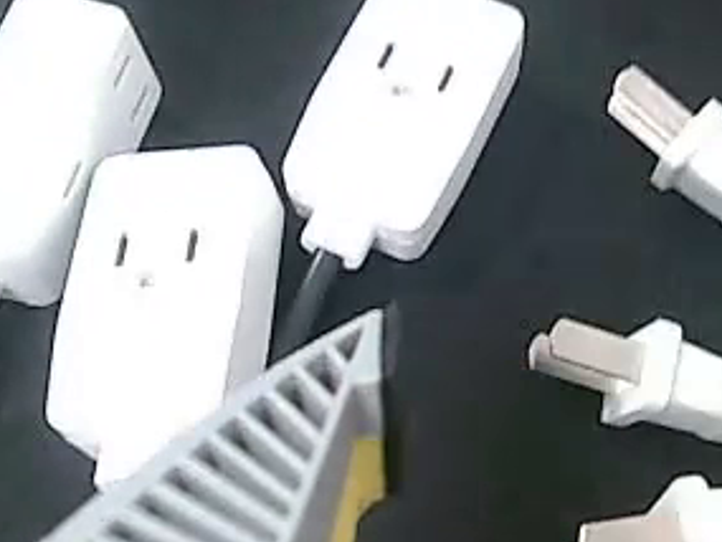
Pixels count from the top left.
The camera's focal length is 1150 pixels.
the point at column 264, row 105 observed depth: 0.233 meters
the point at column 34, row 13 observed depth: 0.205 meters
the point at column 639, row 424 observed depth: 0.200 meters
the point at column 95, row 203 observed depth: 0.200 meters
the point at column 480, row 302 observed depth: 0.212 meters
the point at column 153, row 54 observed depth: 0.240 meters
